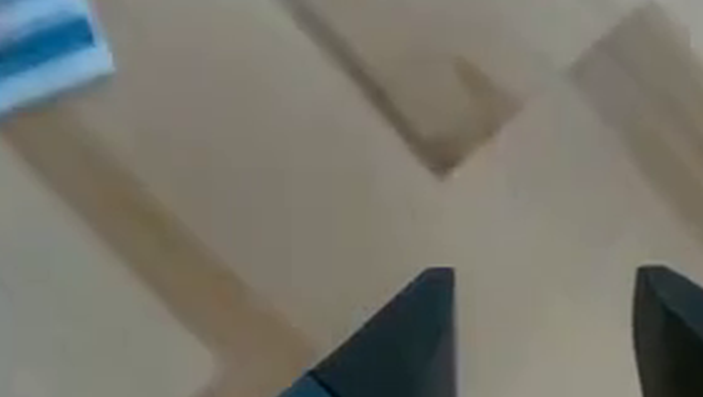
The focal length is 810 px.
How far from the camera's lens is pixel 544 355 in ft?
0.423

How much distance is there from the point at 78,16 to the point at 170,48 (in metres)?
0.013

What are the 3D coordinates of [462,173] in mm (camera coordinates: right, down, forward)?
(17, -4, 125)

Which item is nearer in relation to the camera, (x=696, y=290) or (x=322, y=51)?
(x=696, y=290)

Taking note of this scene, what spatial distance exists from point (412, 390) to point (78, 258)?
7.4cm

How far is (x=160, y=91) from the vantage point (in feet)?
0.412

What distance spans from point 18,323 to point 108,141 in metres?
0.031

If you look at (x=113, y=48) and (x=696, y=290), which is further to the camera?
(x=113, y=48)

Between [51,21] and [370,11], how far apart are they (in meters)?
0.045

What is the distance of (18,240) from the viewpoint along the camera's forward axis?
0.426 feet

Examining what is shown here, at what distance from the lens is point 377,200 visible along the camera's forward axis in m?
0.126

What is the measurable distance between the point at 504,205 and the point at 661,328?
39 millimetres

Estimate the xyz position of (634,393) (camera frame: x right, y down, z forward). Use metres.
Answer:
(0.046, 0.032, 0.129)

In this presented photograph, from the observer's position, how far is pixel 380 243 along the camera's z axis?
0.418ft

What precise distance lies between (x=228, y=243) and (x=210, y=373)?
0.021 m

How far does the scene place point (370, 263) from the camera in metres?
0.128

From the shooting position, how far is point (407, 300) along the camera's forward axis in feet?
0.309

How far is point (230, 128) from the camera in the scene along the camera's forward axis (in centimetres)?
12.6

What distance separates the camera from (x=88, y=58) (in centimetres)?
12.5

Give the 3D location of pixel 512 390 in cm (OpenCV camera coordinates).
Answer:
(2.6, 3.1, 13.0)

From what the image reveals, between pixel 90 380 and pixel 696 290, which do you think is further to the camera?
pixel 90 380
